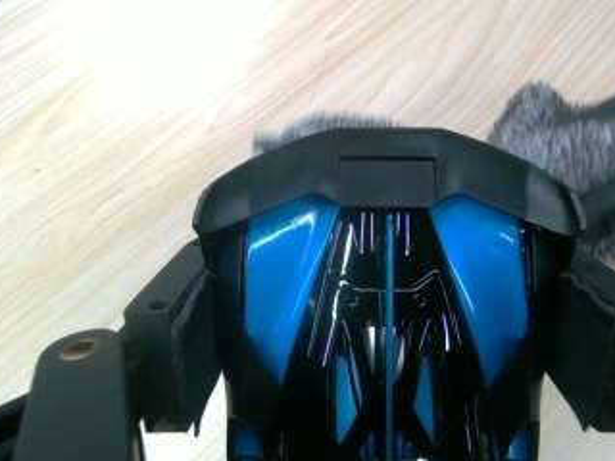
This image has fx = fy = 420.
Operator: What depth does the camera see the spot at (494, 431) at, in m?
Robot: 0.070 m
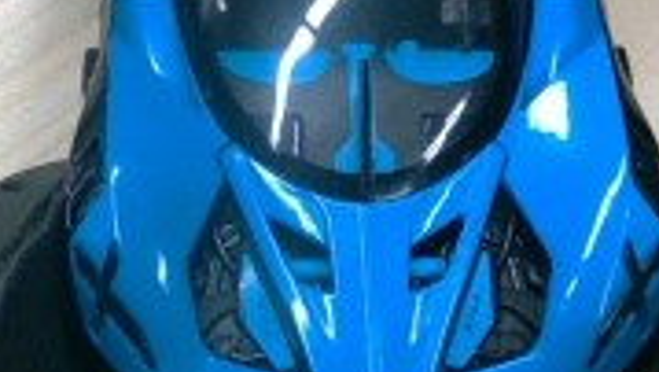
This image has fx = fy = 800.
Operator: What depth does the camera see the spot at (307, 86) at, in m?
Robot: 0.085 m
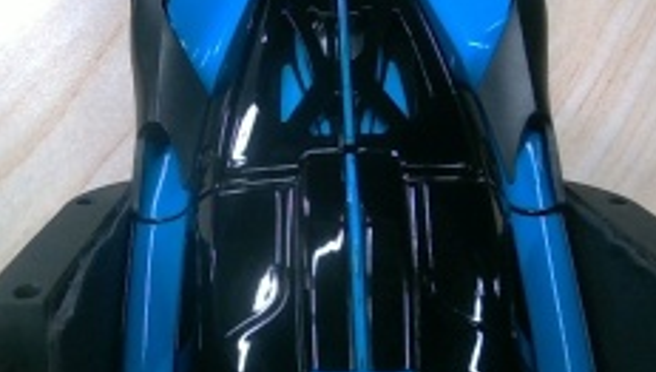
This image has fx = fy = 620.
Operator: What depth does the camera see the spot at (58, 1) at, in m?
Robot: 0.131 m
